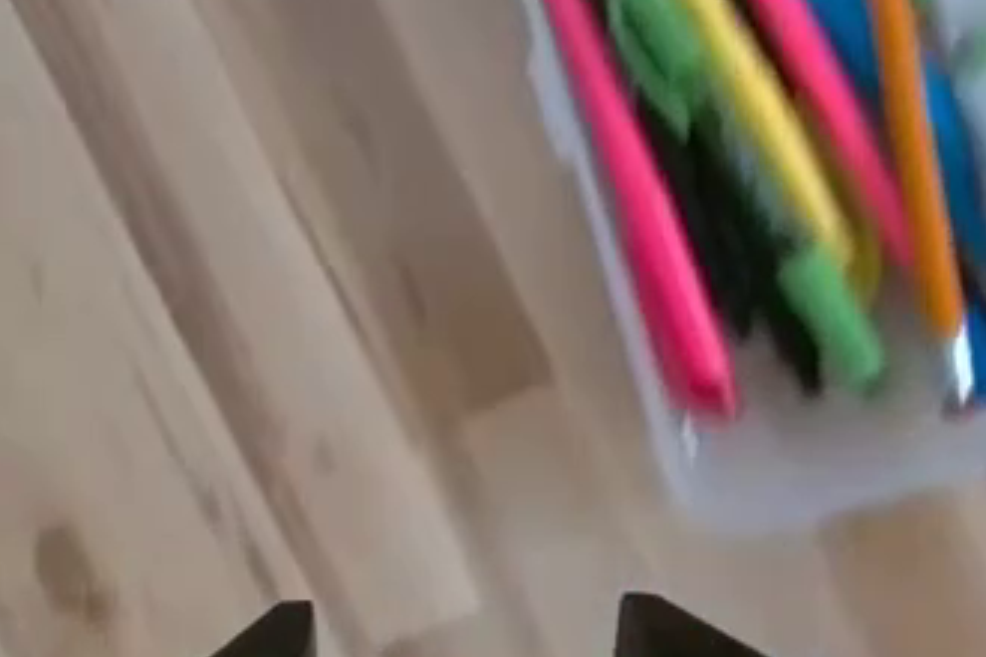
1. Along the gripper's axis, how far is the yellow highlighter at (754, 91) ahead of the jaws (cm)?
14.2 centimeters
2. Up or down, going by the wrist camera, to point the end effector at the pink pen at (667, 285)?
up
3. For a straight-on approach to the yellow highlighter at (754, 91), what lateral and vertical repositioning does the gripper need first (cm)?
7.7 centimeters right, 5.9 centimeters up
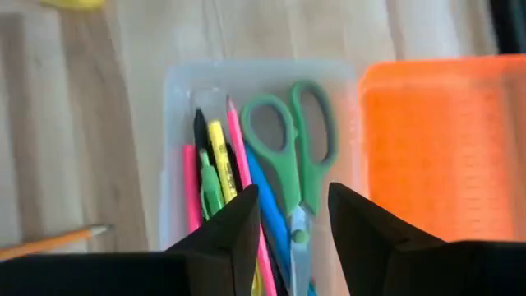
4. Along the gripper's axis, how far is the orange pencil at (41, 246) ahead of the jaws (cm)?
5.4 centimeters
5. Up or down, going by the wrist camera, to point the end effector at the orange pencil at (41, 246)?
down
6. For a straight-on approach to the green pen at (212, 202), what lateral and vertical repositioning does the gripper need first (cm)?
4.9 centimeters left, 4.5 centimeters down
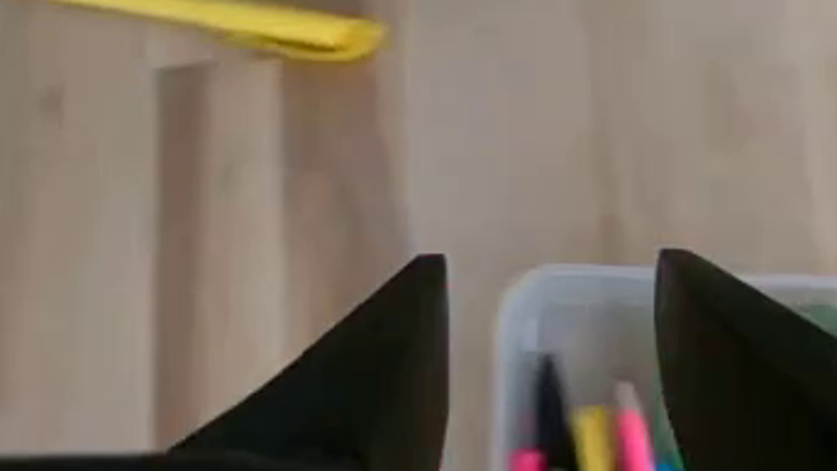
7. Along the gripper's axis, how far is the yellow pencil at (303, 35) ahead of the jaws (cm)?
16.9 centimeters
